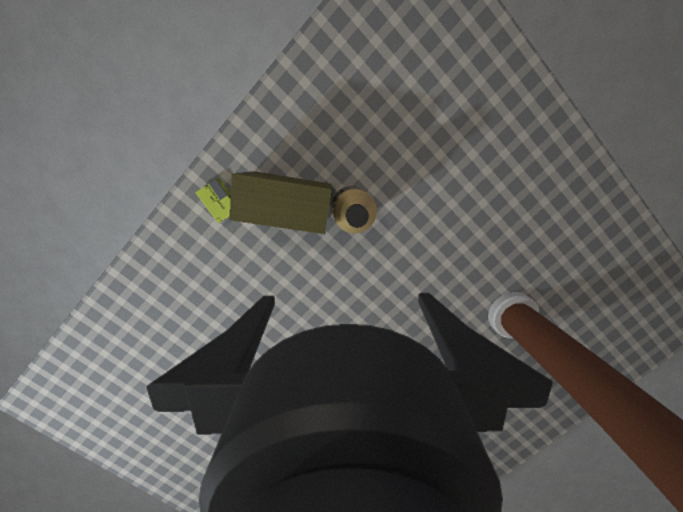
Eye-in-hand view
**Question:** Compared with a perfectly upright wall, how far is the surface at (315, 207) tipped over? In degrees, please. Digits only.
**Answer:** 90

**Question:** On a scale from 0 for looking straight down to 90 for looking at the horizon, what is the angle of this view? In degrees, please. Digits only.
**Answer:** 17

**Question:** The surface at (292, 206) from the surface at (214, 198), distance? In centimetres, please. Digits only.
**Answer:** 17.1

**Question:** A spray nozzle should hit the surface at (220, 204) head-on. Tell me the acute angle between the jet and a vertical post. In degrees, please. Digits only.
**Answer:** 0

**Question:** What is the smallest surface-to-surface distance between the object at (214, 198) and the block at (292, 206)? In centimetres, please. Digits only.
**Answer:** 1.7

